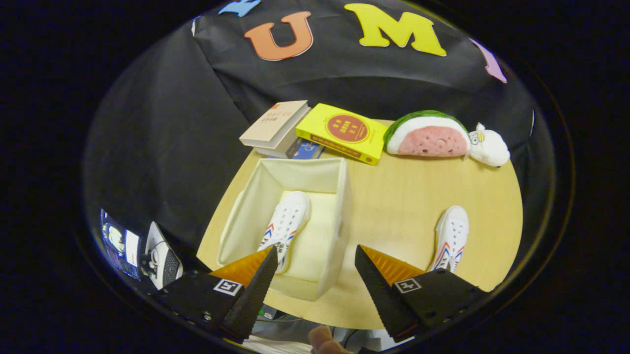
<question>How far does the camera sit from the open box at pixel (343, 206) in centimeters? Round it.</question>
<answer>approx. 24 centimetres</answer>
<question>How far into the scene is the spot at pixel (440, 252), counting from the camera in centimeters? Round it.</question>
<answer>approx. 23 centimetres</answer>
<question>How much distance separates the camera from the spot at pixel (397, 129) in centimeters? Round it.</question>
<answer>approx. 39 centimetres</answer>
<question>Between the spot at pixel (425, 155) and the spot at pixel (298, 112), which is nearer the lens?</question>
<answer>the spot at pixel (425, 155)</answer>
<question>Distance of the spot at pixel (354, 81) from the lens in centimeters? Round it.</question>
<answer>approx. 50 centimetres</answer>
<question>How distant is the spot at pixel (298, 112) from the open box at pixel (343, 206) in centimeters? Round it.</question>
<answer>approx. 44 centimetres</answer>
